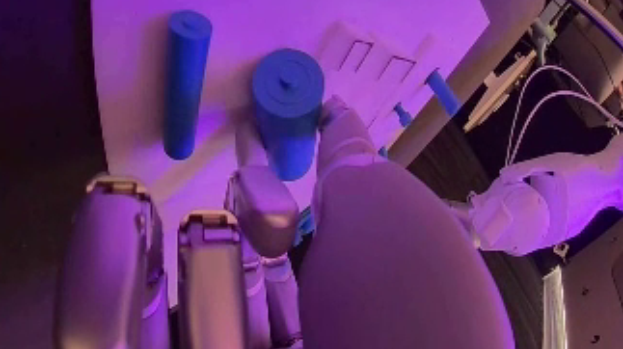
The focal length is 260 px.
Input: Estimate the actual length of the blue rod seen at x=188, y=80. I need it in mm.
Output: 48 mm
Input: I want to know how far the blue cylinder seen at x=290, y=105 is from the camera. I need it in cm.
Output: 10.7 cm
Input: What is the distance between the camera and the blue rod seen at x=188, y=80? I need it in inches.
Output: 3.0 in
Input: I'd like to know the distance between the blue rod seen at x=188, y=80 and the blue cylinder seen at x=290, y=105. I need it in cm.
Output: 4.4 cm
